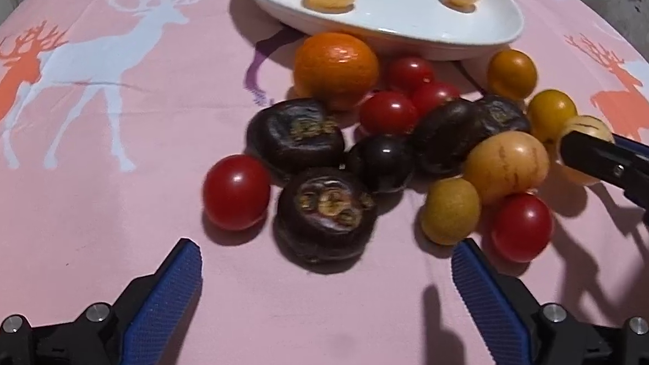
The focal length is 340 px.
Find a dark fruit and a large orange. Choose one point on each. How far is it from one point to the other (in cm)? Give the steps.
Dark fruit: at (380, 161), depth: about 14.2 cm
Large orange: at (334, 66), depth: about 16.6 cm
Offset across the image: about 5.0 cm
Depth offset = 16.6 - 14.2 = 2.4 cm
Straight-line distance = sqrt(offset across the image^2 + depth offset^2) = sqrt(5.0^2 + 2.4^2) = 5.5 cm
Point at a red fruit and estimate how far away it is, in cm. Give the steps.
Pixel: (236, 190)
Opposite edges: (236, 154), (236, 230)
Span in the image = 230 - 154 = 76 px
True span: about 3.0 cm
Depth = focal length * true span / span in the image = 340 * 3.0 / 76 = 13.4 cm
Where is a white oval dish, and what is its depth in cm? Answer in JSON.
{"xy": [405, 19], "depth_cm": 26.1}
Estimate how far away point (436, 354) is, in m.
0.110
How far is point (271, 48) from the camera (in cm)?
22.9
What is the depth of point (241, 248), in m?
0.134
